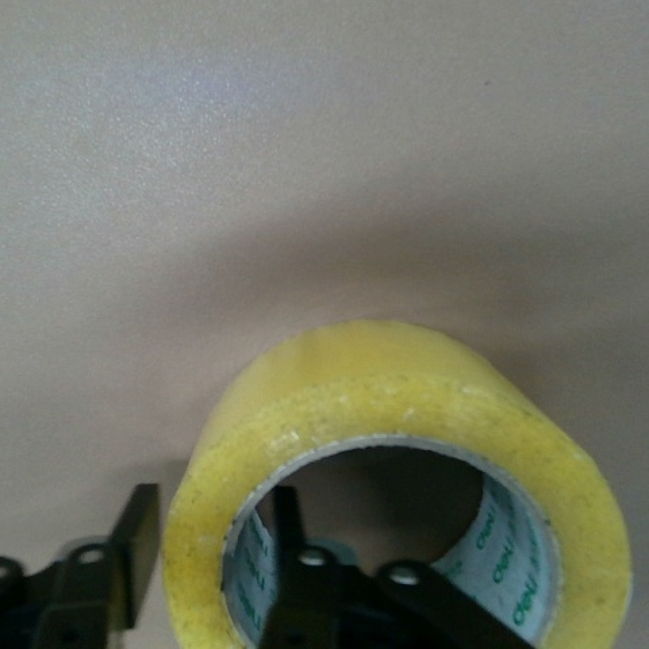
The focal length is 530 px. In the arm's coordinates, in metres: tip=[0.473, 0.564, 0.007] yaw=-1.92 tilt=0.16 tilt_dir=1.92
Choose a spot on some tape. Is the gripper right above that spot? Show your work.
Tape: at (398, 394)
Where the gripper would land: (217, 517)
Offset right in the picture ≈ 0.047 m
Offset up in the picture ≈ 0.054 m
Picture right, in the arm's axes = (cos(yaw), sin(yaw)) = (cos(-1.92), sin(-1.92)) = (-0.342, -0.940)
Picture up, in the arm's axes = (-sin(yaw), cos(yaw)) = (0.940, -0.342)
Move = offset right × picture right + offset up × picture up = 0.047 × (-0.342, -0.940) + 0.054 × (0.940, -0.342) = (0.035, -0.063) m
Target = tip + move = (0.473, 0.564) + (0.035, -0.063) = (0.508, 0.501) m
Length of the move = √(0.035² + (-0.063)²) = 0.072 m
Lined up (within 0.02 m)? 0.072 ≥ 0.02, so no
